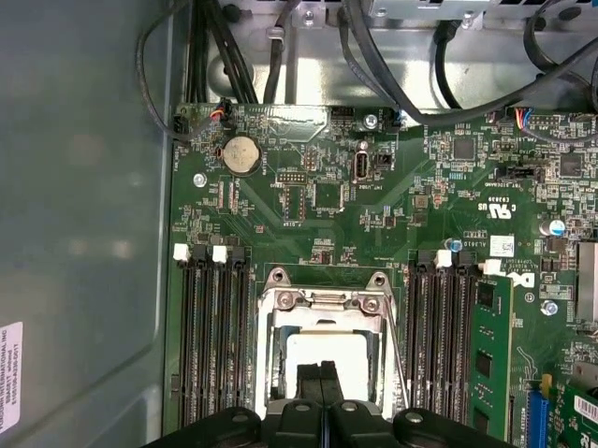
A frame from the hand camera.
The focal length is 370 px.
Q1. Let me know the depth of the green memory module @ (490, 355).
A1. 7.1 inches.

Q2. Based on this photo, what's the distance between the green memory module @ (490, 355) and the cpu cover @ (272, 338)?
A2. 4.3 inches.

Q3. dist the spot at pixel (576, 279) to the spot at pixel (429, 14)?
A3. 6.4 inches.

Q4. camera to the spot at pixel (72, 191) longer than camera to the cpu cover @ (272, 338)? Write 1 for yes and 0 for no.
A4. 0

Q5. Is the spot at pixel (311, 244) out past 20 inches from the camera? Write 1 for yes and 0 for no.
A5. 0

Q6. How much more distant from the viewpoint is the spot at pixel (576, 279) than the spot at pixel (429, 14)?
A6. 2.6 inches.

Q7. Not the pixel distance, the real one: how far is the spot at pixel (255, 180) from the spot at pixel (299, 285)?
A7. 2.5 inches.

